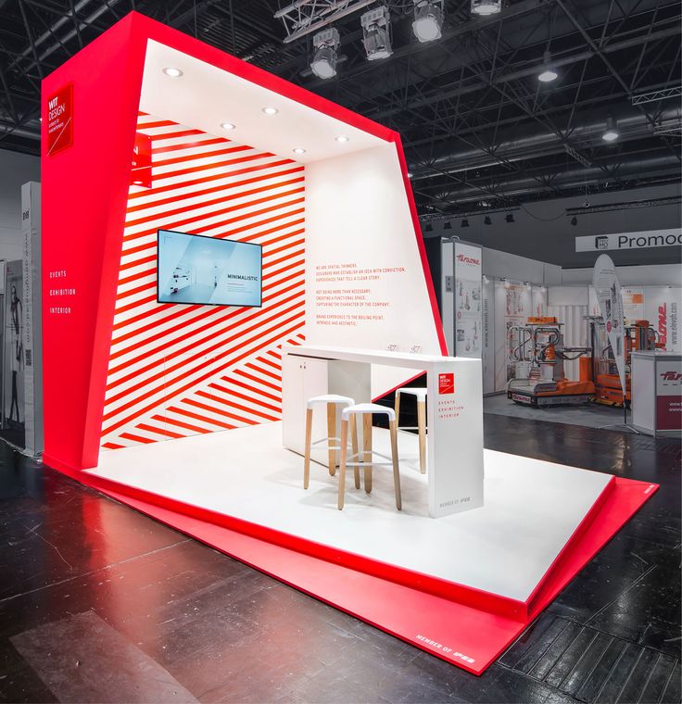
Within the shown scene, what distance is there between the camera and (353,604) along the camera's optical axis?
95.6 inches

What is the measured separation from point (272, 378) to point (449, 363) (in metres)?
3.42

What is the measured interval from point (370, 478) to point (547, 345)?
22.1 ft

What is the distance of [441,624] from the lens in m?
2.28

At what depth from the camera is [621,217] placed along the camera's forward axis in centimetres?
1314

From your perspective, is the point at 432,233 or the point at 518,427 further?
the point at 432,233

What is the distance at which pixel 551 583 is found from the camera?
266 cm

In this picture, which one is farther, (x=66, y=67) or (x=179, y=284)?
(x=179, y=284)

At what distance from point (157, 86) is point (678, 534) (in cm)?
497

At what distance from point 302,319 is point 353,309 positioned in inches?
33.9

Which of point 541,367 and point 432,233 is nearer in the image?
point 541,367

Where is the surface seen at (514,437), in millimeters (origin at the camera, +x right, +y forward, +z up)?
(2062, 6371, -1017)

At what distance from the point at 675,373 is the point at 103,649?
263 inches

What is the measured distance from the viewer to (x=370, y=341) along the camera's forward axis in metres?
5.92

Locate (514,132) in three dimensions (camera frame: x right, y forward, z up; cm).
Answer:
(317, 980, 400)

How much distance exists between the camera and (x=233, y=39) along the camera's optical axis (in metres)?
6.43

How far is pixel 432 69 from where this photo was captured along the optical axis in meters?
8.15

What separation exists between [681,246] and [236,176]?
10841 millimetres

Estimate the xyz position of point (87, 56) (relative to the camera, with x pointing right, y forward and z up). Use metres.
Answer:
(-1.92, 4.07, 2.25)

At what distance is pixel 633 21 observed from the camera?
7.45 metres

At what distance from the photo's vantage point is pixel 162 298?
5.25 meters

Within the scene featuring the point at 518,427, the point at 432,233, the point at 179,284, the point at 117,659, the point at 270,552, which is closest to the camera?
the point at 117,659

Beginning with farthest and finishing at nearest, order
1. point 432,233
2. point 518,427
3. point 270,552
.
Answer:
point 432,233, point 518,427, point 270,552
